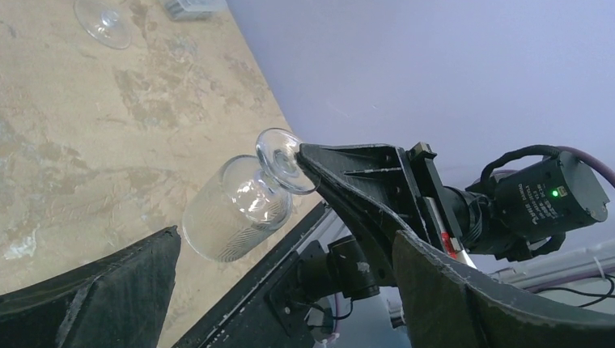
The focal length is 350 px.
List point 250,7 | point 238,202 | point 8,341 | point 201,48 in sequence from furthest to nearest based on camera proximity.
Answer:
point 250,7 → point 201,48 → point 238,202 → point 8,341

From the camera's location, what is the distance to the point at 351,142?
787mm

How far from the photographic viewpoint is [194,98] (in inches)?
20.35

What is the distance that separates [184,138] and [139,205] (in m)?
0.130

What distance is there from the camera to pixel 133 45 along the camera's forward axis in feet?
1.477

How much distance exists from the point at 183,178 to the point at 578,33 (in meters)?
0.704

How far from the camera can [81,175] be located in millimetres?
321

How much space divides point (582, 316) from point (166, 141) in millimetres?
437

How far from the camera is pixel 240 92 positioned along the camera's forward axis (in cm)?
63.8

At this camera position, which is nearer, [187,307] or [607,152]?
[187,307]

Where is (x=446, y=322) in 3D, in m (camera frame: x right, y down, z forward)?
(0.038, 0.040, 0.094)

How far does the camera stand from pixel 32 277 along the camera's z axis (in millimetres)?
256

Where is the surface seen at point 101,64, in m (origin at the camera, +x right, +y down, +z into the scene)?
(-0.235, -0.125, 0.394)

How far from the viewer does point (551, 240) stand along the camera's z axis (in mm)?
291

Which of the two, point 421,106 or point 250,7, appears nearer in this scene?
point 421,106

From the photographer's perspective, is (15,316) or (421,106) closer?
(15,316)

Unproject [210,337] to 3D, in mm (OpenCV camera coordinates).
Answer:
(-105, 178, 371)

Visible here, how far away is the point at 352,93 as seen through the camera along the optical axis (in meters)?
0.762

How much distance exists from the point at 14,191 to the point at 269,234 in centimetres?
20.4

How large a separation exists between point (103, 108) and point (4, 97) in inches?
3.50

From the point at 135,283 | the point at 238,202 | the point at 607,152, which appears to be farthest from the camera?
the point at 607,152

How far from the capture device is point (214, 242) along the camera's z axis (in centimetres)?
27.3

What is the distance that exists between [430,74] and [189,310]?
60.9cm
